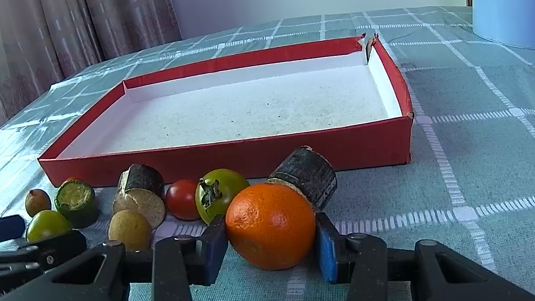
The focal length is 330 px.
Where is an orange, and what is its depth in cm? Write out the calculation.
Position in the image: (269, 220)
Opposite edges: (233, 200), (308, 251)
Size in pixels = sqrt((308 - 233)^2 + (251 - 200)^2) = 91 px
Real size: about 3.6 cm
Depth = focal length * real size / size in pixels = 330 * 3.6 / 91 = 13.1 cm
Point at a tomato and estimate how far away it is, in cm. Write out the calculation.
Position in the image: (180, 203)
Opposite edges: (180, 180), (183, 219)
Size in pixels = sqrt((183 - 180)^2 + (219 - 180)^2) = 39 px
Real size: about 2.4 cm
Depth = focal length * real size / size in pixels = 330 * 2.4 / 39 = 20.3 cm
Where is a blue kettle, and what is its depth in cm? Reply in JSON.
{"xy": [514, 1], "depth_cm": 32.3}
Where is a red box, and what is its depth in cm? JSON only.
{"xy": [312, 83], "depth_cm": 33.5}
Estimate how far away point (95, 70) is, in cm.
72.1
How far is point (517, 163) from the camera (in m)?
0.171
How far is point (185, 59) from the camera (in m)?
0.556
